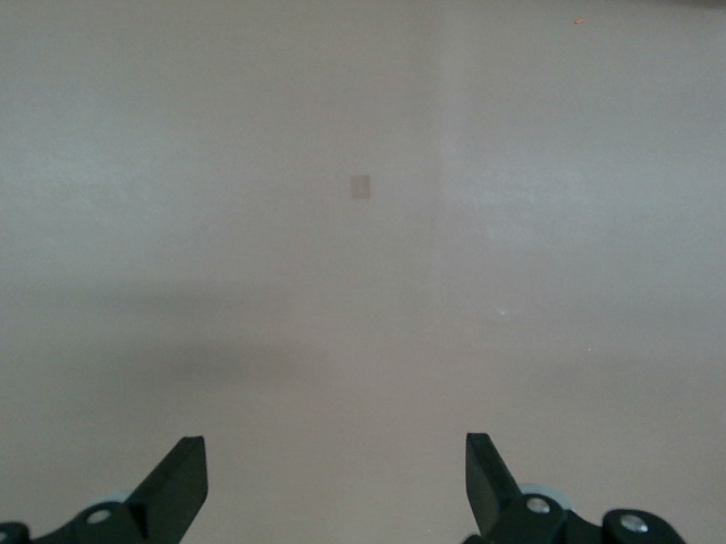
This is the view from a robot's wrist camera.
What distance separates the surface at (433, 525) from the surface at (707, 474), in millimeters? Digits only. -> 386
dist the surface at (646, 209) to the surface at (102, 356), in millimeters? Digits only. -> 727
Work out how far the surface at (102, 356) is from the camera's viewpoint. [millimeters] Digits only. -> 563
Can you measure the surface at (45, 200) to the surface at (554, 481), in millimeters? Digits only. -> 758
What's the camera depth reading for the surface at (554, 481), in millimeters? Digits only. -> 600
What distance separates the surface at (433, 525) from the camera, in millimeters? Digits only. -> 602
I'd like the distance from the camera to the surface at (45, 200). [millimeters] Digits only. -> 539
